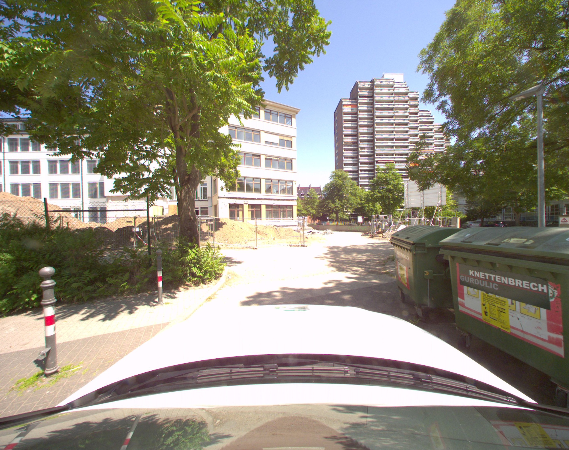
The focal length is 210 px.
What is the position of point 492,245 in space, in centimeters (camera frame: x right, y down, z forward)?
(200, 21, 209)

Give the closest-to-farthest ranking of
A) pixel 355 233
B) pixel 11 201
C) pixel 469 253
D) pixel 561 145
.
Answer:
pixel 469 253
pixel 561 145
pixel 11 201
pixel 355 233

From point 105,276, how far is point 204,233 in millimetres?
12590

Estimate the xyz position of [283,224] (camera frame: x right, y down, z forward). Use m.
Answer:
(-0.79, 0.04, 36.05)

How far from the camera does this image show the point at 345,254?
10911 mm

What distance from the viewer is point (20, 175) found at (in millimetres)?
36707

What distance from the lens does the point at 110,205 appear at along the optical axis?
3324 cm

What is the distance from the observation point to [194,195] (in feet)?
20.7

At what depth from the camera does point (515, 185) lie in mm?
12782

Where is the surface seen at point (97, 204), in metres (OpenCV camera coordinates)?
(-32.82, -3.33, 36.53)

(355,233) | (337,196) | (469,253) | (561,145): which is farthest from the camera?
(337,196)

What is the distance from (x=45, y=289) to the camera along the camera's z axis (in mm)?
4132

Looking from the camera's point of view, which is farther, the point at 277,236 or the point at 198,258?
the point at 277,236

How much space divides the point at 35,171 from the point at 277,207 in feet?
139

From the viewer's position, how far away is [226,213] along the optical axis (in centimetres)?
3169

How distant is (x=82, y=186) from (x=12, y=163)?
1332cm

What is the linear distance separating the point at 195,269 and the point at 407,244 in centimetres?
479

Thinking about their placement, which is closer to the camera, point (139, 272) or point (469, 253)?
point (469, 253)

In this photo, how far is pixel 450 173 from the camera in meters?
8.86

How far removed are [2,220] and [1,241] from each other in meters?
0.62

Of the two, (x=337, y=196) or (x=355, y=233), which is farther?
(x=337, y=196)

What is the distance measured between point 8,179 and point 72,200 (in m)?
11.5

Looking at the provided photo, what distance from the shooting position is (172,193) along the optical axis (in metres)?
5.12
